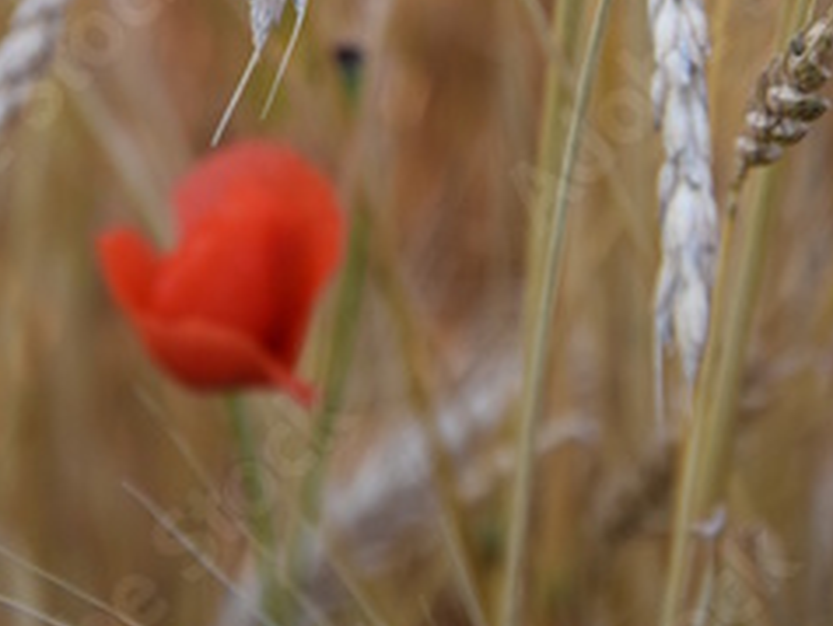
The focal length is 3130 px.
Between the red poppy flower seen at (232,271) and the green wheat stem seen at (547,302), which is nearer the lens?
Answer: the green wheat stem
Estimate the camera's range to the poppy stem seen at (267,568). A rough figure will do.
Answer: ~25 in
depth from camera for the surface at (197,361)
A rough figure will do.
Answer: ~24 in
Estimate the distance between the camera and the surface at (257,267). A rough figure will do.
Answer: ~25 in
